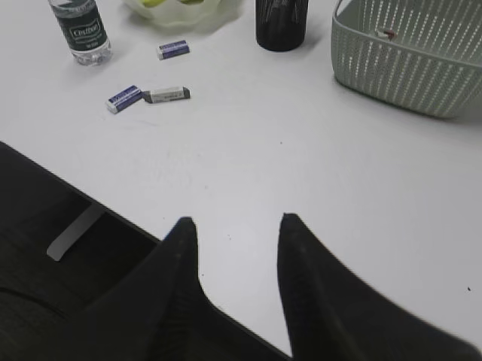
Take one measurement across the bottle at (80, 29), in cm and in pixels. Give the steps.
Actual span ≈ 5.5 cm
Edges: (65, 35), (101, 22)
Span in the image = sqrt((101 - 65)^2 + (35 - 22)^2) = 38 px
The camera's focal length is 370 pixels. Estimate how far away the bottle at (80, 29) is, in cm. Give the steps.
Distance from the camera = focal length * actual span / span in the image = 370 * 5.5 / 38 = 53.6 cm
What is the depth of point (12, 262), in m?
1.088
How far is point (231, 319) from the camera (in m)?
0.325
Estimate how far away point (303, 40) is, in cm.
58.1
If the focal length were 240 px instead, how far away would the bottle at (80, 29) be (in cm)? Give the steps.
Distance from the camera = focal length * actual span / span in the image = 240 * 5.5 / 38 = 34.7 cm
